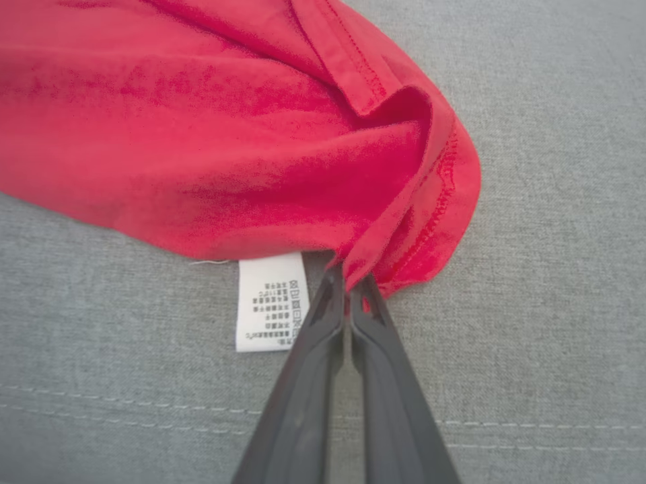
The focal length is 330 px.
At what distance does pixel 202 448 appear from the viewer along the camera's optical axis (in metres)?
0.100

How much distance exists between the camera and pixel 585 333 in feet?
0.332

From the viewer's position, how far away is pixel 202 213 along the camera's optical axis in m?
0.132

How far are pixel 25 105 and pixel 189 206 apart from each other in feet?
0.320

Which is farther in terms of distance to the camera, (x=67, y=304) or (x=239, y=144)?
(x=239, y=144)

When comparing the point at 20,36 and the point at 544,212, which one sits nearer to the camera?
the point at 544,212

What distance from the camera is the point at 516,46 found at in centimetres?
17.7

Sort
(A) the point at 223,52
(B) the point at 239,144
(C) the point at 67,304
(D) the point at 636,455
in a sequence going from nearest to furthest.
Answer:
(D) the point at 636,455
(C) the point at 67,304
(B) the point at 239,144
(A) the point at 223,52

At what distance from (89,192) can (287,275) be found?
0.279 feet

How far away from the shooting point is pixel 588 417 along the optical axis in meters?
0.094

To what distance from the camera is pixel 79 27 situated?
18.8 cm

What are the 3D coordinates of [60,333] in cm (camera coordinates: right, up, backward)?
(-8.9, -3.1, -11.7)

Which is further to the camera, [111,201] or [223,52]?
[223,52]

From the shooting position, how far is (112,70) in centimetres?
15.7

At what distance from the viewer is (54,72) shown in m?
0.157

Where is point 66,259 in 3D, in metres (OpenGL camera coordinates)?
(-0.092, -0.007, -0.127)

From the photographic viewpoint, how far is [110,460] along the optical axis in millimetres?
100

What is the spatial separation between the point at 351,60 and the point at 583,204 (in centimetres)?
11.4

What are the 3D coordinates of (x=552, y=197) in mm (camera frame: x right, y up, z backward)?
(92, 18, -124)

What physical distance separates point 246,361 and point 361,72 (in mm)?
124

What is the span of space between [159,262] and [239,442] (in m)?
0.068

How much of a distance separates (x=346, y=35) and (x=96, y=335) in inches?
6.10

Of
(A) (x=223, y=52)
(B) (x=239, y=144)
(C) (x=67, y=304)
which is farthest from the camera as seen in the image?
(A) (x=223, y=52)
